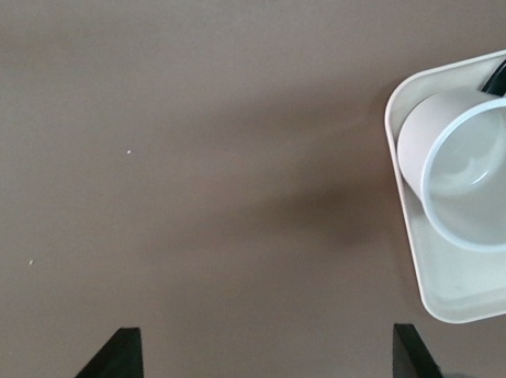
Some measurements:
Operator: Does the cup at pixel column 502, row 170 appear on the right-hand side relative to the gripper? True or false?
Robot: True
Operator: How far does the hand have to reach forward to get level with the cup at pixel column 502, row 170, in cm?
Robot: Approximately 17.5 centimetres
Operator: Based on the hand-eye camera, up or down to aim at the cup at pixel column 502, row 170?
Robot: Up
